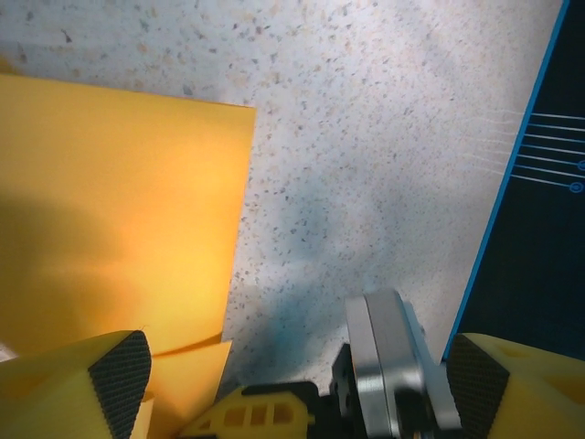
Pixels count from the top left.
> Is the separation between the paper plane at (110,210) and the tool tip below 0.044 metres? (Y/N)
N
